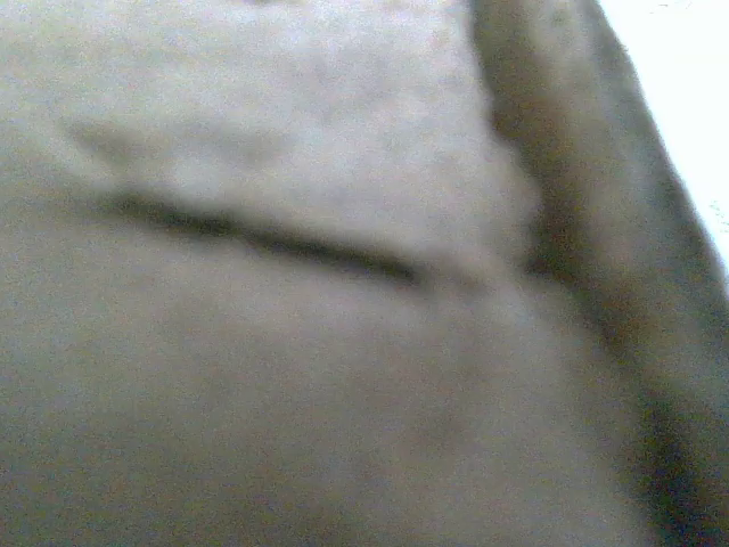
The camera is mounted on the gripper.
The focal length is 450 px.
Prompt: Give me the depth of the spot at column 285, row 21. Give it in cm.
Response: 14.7 centimeters.

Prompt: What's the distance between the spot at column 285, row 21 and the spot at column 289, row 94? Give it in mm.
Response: 24 millimeters.

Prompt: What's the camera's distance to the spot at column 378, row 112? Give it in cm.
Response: 15.0 centimeters.

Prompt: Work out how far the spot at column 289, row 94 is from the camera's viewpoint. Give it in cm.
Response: 14.8 centimeters.

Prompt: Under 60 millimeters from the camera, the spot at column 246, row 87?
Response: No.

